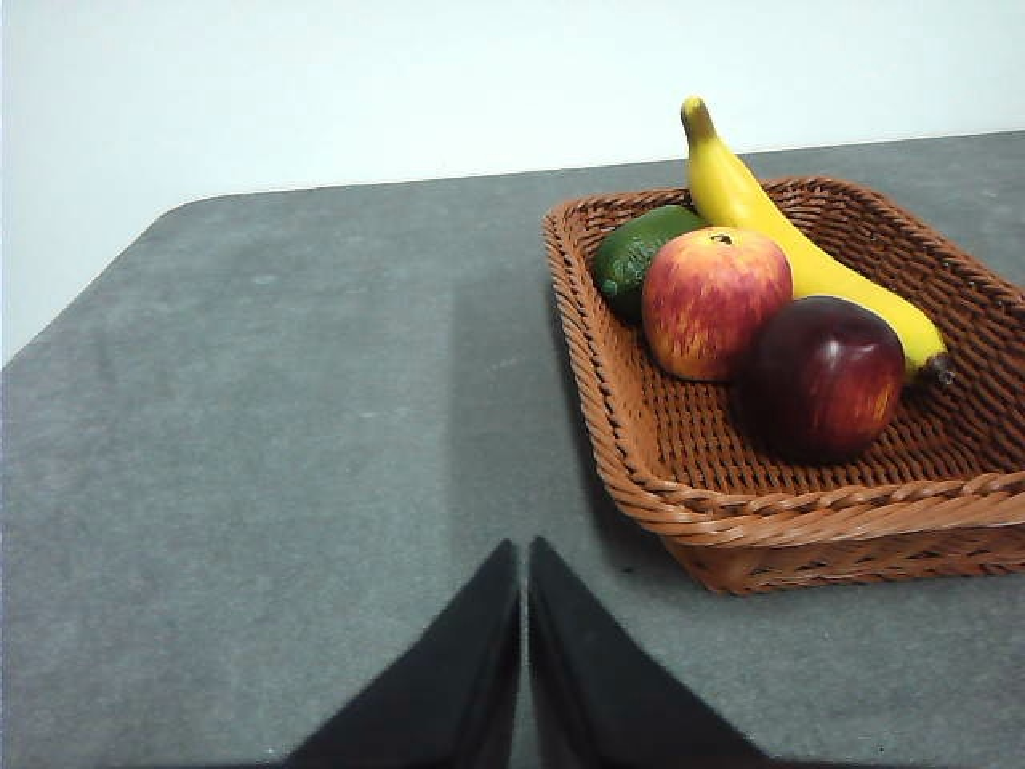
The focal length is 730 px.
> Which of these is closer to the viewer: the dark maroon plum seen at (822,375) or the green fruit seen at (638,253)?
the dark maroon plum
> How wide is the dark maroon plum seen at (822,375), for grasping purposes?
about 5.9 centimetres
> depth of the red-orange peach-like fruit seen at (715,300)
about 32.1 centimetres
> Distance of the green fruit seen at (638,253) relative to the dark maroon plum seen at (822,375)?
about 13.9 centimetres
